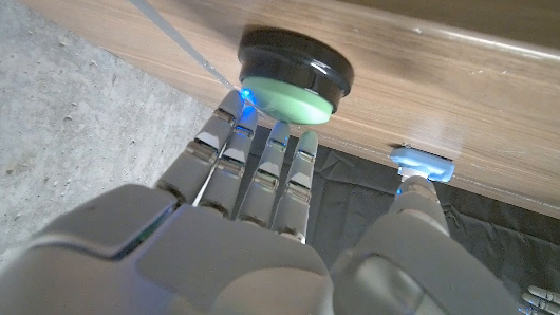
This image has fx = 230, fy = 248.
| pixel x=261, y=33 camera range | 0.143 m |
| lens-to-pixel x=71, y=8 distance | 0.223 m |
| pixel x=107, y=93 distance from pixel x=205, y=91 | 0.167 m |
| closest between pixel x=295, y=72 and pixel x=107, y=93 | Pixel x=295, y=72 |
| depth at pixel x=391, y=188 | 0.800 m |
